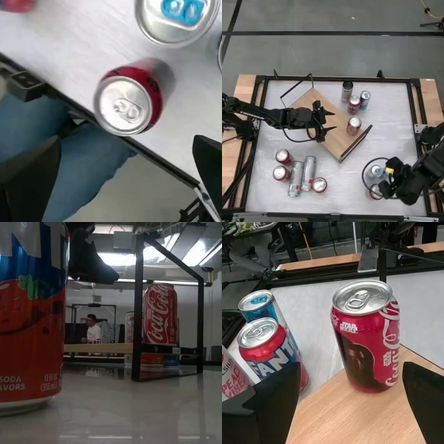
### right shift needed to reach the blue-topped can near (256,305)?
no

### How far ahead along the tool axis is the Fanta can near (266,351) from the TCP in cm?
12.1 cm

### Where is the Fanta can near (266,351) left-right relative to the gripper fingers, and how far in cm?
left 8.9 cm

